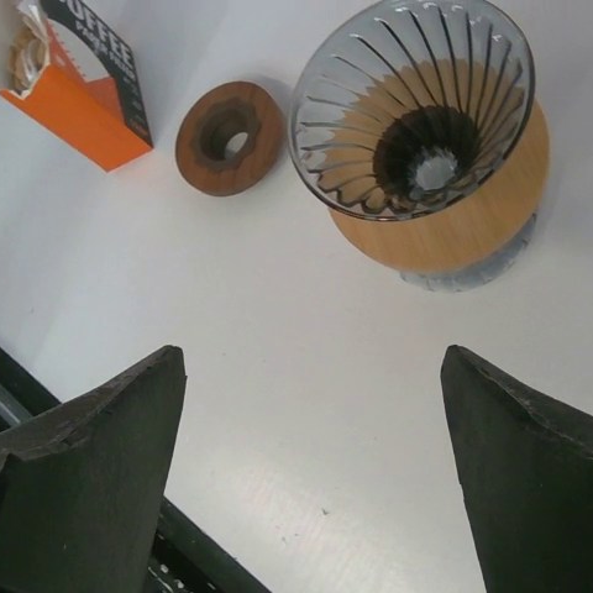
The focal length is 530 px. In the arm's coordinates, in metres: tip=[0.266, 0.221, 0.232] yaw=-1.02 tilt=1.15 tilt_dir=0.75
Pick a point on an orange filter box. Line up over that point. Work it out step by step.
Orange filter box: pixel (58, 58)
Spot straight below the gripper: (452, 391)
Offset right in the picture: about -0.263 m
Offset up in the picture: about 0.248 m
Picture right, in the arm's axes = (cos(yaw), sin(yaw)) = (cos(-1.02), sin(-1.02)) = (0.523, -0.852)
Picture up, in the arm's axes = (-sin(yaw), cos(yaw)) = (0.852, 0.523)
Move = offset right * picture right + offset up * picture up = -0.263 * (0.523, -0.852) + 0.248 * (0.852, 0.523) = (0.074, 0.354) m
Target = tip + move = (0.266, 0.221) + (0.074, 0.354) = (0.340, 0.575) m
Distance to move = sqrt(0.074^2 + 0.354^2) = 0.362 m
Lined up already (within 0.02 m)? 0.362 >= 0.02, so no
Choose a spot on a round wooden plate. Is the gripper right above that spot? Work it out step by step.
Round wooden plate: pixel (225, 159)
Spot straight below the gripper: (452, 391)
Offset right in the picture: about -0.169 m
Offset up in the picture: about 0.188 m
Picture right, in the arm's axes = (cos(yaw), sin(yaw)) = (cos(-1.02), sin(-1.02)) = (0.523, -0.852)
Picture up, in the arm's axes = (-sin(yaw), cos(yaw)) = (0.852, 0.523)
Move = offset right * picture right + offset up * picture up = -0.169 * (0.523, -0.852) + 0.188 * (0.852, 0.523) = (0.072, 0.242) m
Target = tip + move = (0.266, 0.221) + (0.072, 0.242) = (0.338, 0.463) m
Distance to move = sqrt(0.072^2 + 0.242^2) = 0.252 m
Lined up (within 0.02 m)? 0.252 >= 0.02, so no
